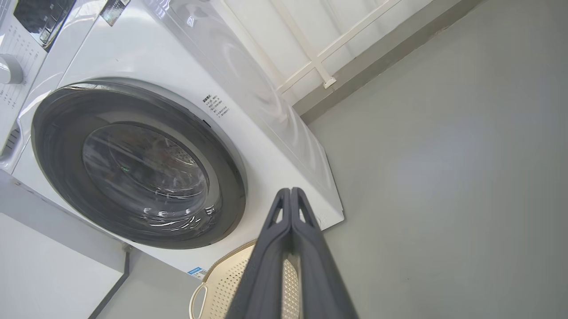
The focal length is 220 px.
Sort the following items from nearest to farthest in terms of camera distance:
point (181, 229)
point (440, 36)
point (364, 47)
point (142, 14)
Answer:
point (142, 14) < point (181, 229) < point (440, 36) < point (364, 47)

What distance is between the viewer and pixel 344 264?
540mm

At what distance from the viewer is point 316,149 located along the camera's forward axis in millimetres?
789

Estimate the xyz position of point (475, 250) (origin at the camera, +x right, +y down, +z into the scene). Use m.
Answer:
(0.348, 0.165, 0.381)

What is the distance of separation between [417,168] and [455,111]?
22.4 cm

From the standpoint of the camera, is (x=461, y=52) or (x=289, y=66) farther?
(x=289, y=66)

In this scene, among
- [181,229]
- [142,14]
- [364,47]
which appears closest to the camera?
[142,14]

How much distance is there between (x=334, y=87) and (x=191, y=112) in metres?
0.945

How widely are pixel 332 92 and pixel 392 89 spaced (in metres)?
0.310

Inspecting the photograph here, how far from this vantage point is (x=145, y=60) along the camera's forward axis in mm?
383

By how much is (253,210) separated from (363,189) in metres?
0.341

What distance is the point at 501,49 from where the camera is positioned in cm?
66.9

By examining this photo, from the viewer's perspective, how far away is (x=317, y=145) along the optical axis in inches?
33.56

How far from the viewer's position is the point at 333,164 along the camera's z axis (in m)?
0.857

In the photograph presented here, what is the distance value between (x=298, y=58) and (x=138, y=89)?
3.213ft

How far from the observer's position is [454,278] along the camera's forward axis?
375 mm

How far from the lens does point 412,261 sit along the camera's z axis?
1.443 feet

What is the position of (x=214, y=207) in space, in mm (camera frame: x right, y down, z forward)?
(-167, 112, 518)

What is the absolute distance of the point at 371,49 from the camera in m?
1.208

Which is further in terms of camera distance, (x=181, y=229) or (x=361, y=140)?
(x=361, y=140)

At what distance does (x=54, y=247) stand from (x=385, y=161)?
5.879 ft

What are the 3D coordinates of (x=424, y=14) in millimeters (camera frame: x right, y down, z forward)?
(715, -752, 1067)

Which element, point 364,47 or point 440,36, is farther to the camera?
point 364,47
